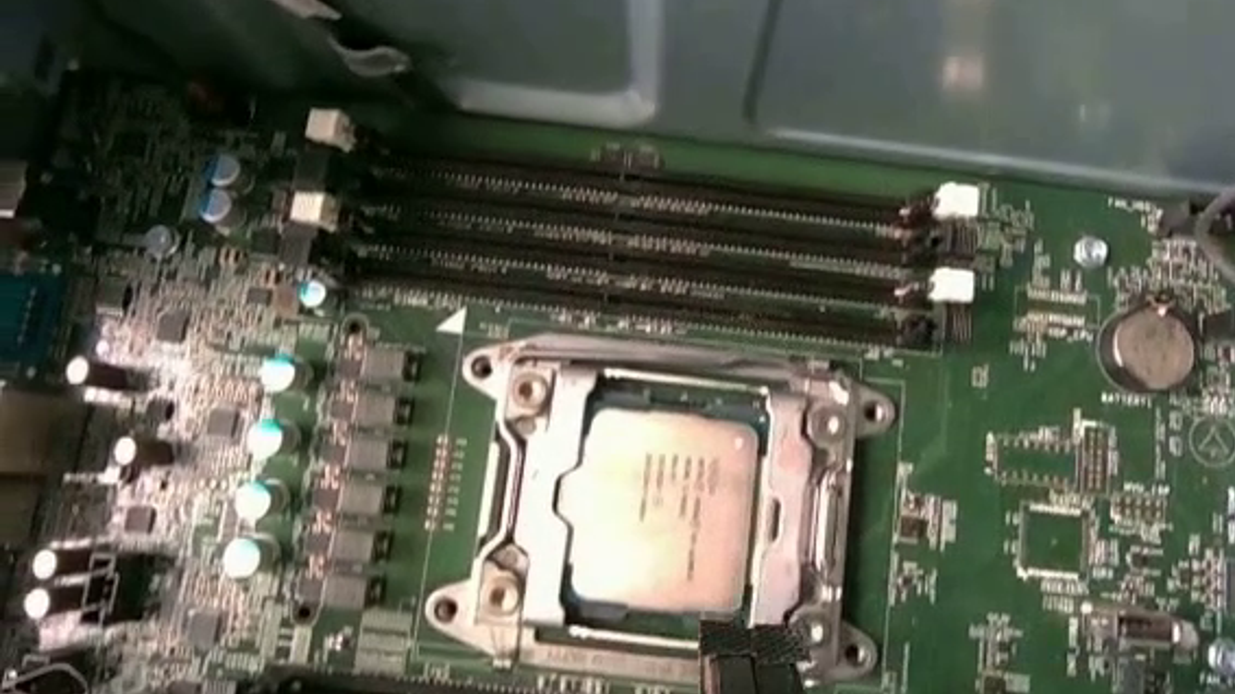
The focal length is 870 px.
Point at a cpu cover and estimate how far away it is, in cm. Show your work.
Position in the image: (814, 513)
Edge pixels: (649, 644), (673, 344)
Apparent span = √((673 - 649)² + (644 - 344)²) = 301 px
True span ≈ 6.8 cm
Distance from the camera = focal length · true span / apparent span = 870 · 6.8 / 301 = 19.7 cm
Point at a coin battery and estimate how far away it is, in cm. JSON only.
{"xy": [1146, 350], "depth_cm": 20.7}
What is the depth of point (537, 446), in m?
0.198
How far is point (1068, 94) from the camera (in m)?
0.179
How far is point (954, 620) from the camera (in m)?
0.200
